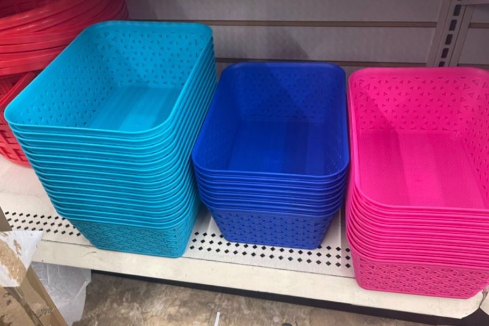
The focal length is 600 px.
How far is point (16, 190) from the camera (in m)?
0.831
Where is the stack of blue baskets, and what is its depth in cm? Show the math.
Position in the image: (274, 153)
Endpoints: (261, 243), (287, 63)
Apparent size = sqrt((287 - 261)**2 + (243 - 63)**2) = 182 px
Physical size ~ 23.3 cm
Distance = focal length * physical size / apparent size = 600 * 23.3 / 182 = 76.8 cm
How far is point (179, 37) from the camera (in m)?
0.790
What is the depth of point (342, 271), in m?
0.717
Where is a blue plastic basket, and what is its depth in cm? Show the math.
Position in the image: (113, 81)
Endpoints: (8, 123), (211, 41)
Apparent size = sqrt((211 - 8)**2 + (123 - 41)**2) = 219 px
Physical size ~ 28.8 cm
Distance = focal length * physical size / apparent size = 600 * 28.8 / 219 = 78.9 cm
